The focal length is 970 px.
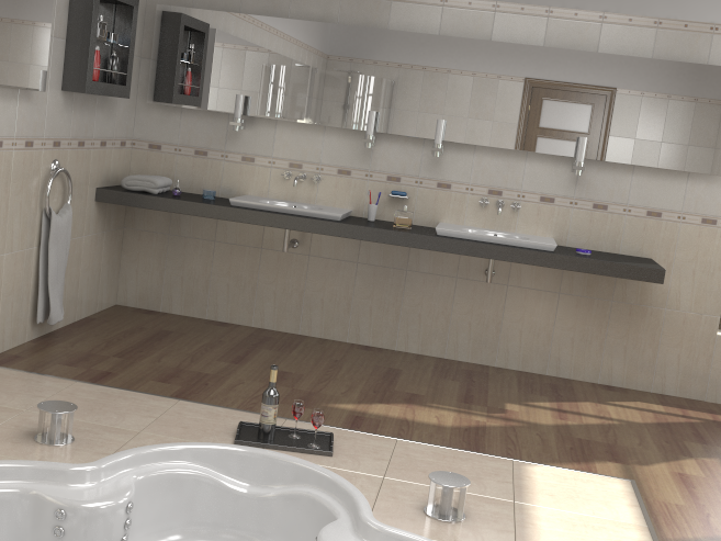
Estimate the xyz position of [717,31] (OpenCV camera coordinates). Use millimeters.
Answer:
(1988, -1336, 5479)

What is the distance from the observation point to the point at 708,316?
5689mm

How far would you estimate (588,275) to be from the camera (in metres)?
5.75

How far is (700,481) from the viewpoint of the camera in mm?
4291

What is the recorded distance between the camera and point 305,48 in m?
5.73

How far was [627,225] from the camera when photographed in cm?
569

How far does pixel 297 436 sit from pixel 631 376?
251cm

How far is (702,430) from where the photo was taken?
511cm

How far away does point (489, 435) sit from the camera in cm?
453

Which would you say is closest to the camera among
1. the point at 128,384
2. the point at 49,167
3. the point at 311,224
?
the point at 128,384

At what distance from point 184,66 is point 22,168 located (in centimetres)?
151

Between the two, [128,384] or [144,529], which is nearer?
[144,529]

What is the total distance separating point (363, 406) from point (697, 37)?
9.27 feet

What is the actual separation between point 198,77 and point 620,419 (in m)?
3.12

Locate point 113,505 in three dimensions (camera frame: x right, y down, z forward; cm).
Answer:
(-85, 81, 334)

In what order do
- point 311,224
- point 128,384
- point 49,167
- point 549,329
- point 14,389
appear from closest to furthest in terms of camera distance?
point 14,389 → point 128,384 → point 49,167 → point 311,224 → point 549,329

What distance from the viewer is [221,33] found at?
5795 millimetres

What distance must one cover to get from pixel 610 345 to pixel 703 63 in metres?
1.69

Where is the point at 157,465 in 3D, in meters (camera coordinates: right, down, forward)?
(-0.78, 0.75, 3.71)

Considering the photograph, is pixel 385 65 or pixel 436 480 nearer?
pixel 436 480

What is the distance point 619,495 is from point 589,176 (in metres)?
2.26

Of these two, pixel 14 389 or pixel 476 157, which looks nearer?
pixel 14 389

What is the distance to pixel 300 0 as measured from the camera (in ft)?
19.0
